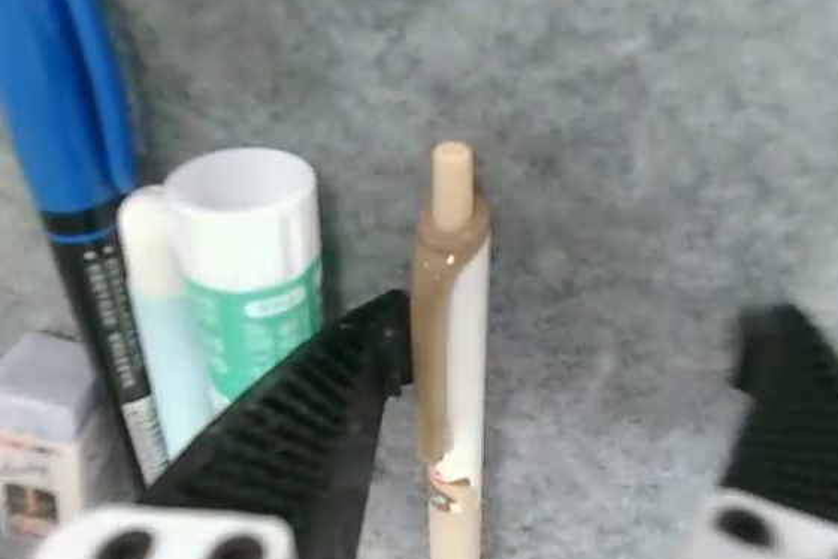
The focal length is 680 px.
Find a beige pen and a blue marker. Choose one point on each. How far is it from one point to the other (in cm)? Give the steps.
Beige pen: at (448, 357), depth ≈ 10.5 cm
Blue marker: at (67, 87), depth ≈ 8.7 cm
Difference across the image ≈ 6.1 cm
Depth difference = 10.5 - 8.7 = 1.8 cm
Straight-line distance = sqrt(difference across the image^2 + depth difference^2) = sqrt(6.1^2 + 1.8^2) = 6.4 cm
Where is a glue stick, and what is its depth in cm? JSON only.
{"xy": [239, 268], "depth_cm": 9.1}
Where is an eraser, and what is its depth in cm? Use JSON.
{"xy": [36, 434], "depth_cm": 11.4}
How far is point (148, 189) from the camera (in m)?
0.10
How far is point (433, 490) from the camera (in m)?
0.12
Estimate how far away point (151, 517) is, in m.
0.07
